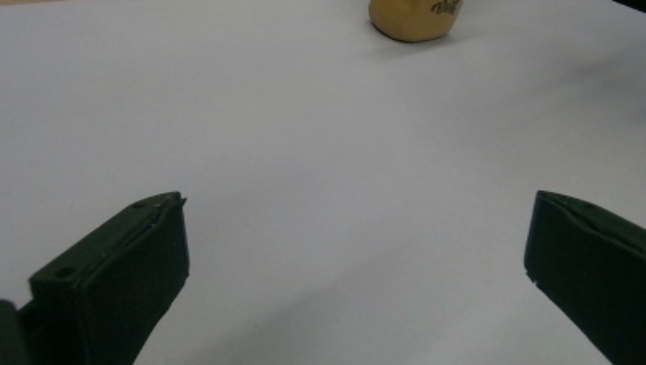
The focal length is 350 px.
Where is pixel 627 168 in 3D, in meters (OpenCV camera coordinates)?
(0.202, -0.009, 0.231)

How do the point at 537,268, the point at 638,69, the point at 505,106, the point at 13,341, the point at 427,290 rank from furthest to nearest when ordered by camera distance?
the point at 638,69, the point at 505,106, the point at 427,290, the point at 537,268, the point at 13,341

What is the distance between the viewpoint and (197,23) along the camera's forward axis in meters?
0.301

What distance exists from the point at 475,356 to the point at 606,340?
7.6cm

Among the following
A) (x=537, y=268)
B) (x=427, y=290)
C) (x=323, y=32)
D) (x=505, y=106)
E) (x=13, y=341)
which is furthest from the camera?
(x=323, y=32)

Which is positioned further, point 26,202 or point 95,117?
point 95,117

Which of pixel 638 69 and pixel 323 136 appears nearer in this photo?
pixel 323 136

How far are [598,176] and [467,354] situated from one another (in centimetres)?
16.3

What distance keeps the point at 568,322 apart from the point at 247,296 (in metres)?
0.138

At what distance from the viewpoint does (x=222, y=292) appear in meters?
0.141

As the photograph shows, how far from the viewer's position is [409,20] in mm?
303

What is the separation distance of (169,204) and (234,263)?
0.262 feet

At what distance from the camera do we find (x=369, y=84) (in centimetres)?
26.6

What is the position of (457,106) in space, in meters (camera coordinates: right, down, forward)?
(0.100, -0.056, 0.258)

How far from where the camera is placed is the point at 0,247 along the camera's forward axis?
14.2cm

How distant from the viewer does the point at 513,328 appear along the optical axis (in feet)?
0.479

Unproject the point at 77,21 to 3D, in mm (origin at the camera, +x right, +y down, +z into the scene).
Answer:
(-200, -131, 279)

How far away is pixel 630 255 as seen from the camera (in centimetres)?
6.4

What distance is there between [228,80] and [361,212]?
0.459ft

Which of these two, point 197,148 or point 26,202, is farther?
point 197,148

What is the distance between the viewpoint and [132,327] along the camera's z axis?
0.209 feet

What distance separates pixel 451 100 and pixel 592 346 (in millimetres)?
178

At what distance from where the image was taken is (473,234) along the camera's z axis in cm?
17.8
